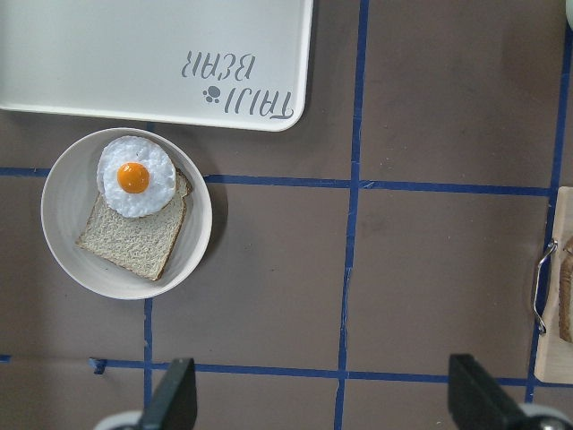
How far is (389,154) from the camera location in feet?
1.615

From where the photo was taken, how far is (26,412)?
0.535 metres

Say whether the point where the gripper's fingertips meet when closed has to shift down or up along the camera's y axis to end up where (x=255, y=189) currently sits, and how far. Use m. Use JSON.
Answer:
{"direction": "up", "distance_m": 0.090}

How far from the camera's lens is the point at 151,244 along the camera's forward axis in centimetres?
49.0

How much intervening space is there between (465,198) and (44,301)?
53.3 cm

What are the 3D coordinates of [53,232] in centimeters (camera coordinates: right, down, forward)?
(-27.5, 1.9, 48.7)

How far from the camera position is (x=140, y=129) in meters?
0.497

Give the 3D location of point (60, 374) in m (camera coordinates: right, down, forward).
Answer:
(-0.290, 0.201, 0.529)

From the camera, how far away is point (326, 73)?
0.483 m

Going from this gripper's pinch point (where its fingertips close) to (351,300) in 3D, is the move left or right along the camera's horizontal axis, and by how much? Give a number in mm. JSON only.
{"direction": "right", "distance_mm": 67}

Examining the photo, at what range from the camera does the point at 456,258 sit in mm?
504

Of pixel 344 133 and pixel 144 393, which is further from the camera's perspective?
pixel 144 393

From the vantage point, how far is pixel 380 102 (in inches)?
19.13

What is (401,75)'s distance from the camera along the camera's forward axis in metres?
0.482

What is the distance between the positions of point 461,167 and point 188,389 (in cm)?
44.3

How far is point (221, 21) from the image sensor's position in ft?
1.570

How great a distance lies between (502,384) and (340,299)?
0.232 meters

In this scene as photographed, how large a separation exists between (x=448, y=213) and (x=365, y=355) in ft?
0.661

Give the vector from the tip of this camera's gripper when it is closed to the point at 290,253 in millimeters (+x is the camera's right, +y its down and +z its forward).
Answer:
(-8, -13, 347)

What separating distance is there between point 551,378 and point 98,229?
22.74 inches

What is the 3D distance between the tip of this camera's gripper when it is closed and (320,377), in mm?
392

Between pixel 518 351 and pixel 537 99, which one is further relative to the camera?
pixel 518 351

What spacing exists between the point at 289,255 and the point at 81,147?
10.70 inches

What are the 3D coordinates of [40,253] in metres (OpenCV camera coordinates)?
(-0.306, 0.046, 0.514)
